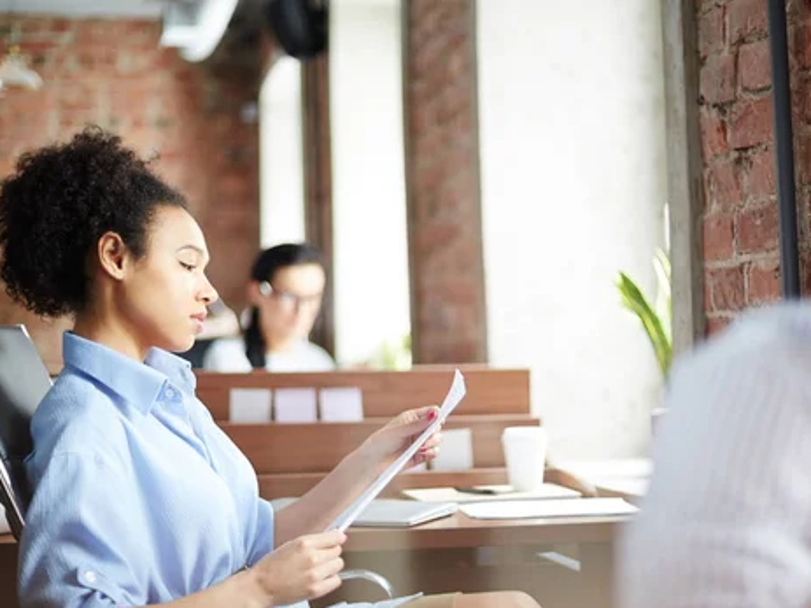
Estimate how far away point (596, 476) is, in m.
2.43
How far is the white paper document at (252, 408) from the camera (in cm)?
259.7
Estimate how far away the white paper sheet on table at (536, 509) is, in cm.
188.7
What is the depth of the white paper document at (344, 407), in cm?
261.7
